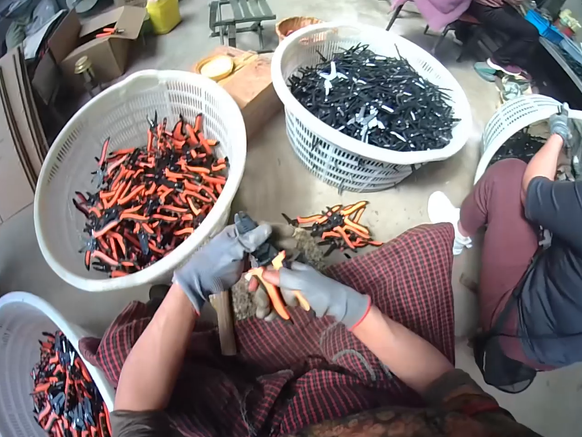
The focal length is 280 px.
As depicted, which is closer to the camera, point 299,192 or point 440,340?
point 440,340

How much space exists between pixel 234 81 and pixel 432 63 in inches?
29.27

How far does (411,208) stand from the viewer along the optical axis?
0.97m

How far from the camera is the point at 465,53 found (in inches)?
57.73

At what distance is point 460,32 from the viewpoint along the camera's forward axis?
5.034 ft

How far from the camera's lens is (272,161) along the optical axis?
1.00m

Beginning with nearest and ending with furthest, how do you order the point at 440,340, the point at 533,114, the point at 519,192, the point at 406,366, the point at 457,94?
the point at 406,366
the point at 440,340
the point at 519,192
the point at 533,114
the point at 457,94

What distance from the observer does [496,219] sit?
54.4 cm

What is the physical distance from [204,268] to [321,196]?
667mm

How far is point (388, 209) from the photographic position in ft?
3.13

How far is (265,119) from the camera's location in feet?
3.44

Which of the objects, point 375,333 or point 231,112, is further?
point 231,112

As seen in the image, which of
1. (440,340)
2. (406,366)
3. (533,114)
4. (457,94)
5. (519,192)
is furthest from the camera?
(457,94)

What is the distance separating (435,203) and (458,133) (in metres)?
0.30

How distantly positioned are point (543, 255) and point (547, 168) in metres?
0.21

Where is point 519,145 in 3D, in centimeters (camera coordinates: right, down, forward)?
(94.7, -32.4, 86.9)

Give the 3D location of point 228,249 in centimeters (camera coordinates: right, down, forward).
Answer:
(-7.6, 3.7, 33.4)

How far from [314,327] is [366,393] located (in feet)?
0.60

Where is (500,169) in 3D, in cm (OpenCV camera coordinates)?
(50.2, -12.6, 54.1)

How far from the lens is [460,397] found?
0.24 metres

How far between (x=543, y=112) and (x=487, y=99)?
906 mm

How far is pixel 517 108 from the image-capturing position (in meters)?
0.71
